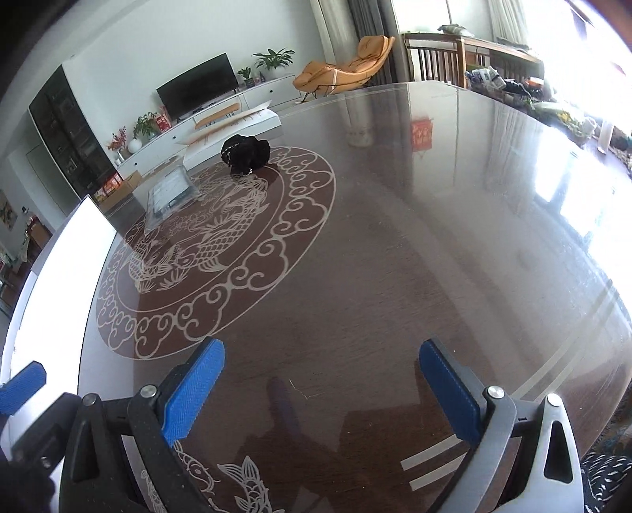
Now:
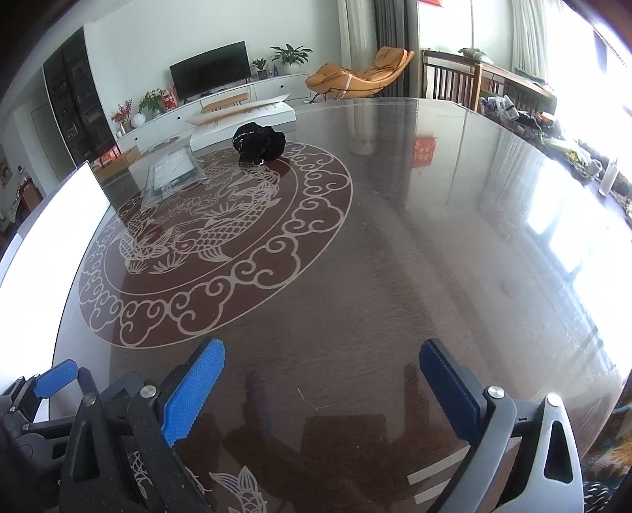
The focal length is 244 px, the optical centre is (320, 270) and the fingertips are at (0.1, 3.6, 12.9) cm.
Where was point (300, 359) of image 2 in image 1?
[292, 352]
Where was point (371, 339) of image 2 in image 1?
[358, 327]
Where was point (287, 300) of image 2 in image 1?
[278, 299]
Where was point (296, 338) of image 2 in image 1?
[287, 332]
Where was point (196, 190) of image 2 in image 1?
[193, 207]
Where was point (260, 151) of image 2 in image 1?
[247, 161]
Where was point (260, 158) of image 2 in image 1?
[248, 167]
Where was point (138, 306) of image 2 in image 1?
[150, 321]
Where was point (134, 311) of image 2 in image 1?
[146, 326]
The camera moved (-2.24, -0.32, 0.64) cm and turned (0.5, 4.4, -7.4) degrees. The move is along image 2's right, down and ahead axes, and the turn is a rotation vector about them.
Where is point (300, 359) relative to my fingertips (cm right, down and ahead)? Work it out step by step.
In image 1: (292, 352)
Lens distortion: small
Without the rotation = (292, 352) rotated by (-0.5, -4.4, 7.4) degrees = (262, 350)
Shift in x = 262 - 300 = -38 px
Pixels from centre = 262 - 320 = -58 px
Depth = (focal length * move right - pixels from centre * move ahead) / shift = (244 * (-2.24) - (-58) * 0.64) / (-38) = (-546.56 - (-37.12)) / (-38) = -509.44 / (-38) = 13.4 cm
Right of the camera: about -1.1 cm
Down from the camera: about 5.1 cm
From the fingertips = (right, down, depth) - fingertips = (-1.1, 5.1, 13.4) - (0.1, 3.6, 12.9) = (-1.2, 1.5, 0.5) cm
Between the fingers? maybe
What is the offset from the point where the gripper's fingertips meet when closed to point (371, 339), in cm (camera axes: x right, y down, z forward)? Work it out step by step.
In image 1: (358, 327)
Lens distortion: small
Without the rotation = (358, 327) rotated by (-0.5, -4.4, 7.4) degrees = (331, 332)
Shift in x = 331 - 371 = -40 px
Pixels from centre = 331 - 320 = 11 px
Depth = (focal length * move right - pixels from centre * move ahead) / shift = (244 * (-2.24) - 11 * 0.64) / (-40) = (-546.56 - 7.04) / (-40) = -553.6 / (-40) = 13.8 cm
Right of the camera: about 3.0 cm
Down from the camera: about 4.1 cm
From the fingertips = (right, down, depth) - fingertips = (3.0, 4.1, 13.8) - (0.1, 3.6, 12.9) = (2.9, 0.5, 0.9) cm
Between the fingers? maybe
